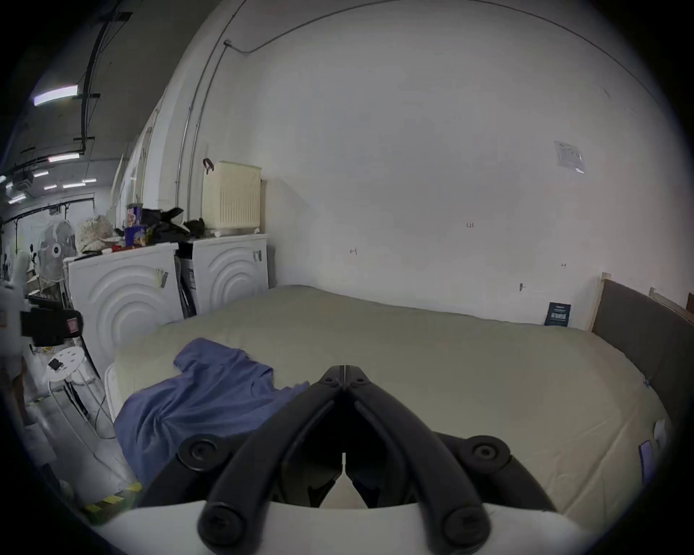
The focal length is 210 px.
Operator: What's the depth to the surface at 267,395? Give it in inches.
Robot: 16.0 inches
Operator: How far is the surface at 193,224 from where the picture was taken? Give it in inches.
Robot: 41.7 inches
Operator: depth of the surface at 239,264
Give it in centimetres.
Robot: 112.0 centimetres
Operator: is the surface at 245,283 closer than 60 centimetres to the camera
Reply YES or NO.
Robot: NO
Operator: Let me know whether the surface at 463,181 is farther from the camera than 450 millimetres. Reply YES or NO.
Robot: YES
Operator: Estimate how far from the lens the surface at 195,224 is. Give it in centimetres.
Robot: 106.8 centimetres
